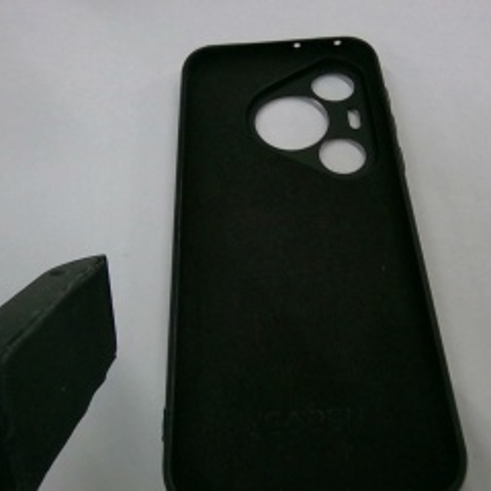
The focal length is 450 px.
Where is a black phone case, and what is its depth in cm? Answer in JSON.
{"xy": [311, 408], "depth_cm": 12.8}
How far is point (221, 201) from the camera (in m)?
0.16
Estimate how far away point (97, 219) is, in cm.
15.8
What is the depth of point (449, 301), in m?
0.14
